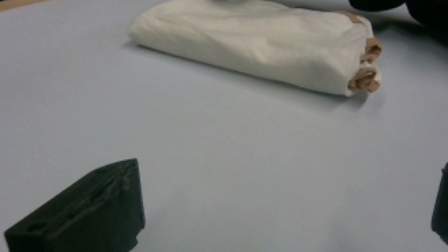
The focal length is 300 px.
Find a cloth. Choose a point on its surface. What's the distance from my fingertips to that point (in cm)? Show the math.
Where the fingertips would meet: at (285, 180), depth ≈ 11.4 cm
Cloth: at (258, 41), depth ≈ 24.6 cm
Ahead = object depth - fingertip depth = 24.6 - 11.4 = 13.2 cm
Right of the fingertips ≈ -1.1 cm
Down from the fingertips ≈ -10.7 cm
Total distance = √(ahead² + right² + down²) = √(13.2² + (-1.1)² + (-10.7)²) = 17.0 cm
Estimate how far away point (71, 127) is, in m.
0.197
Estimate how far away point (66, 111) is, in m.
0.209
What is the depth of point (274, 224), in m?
0.156
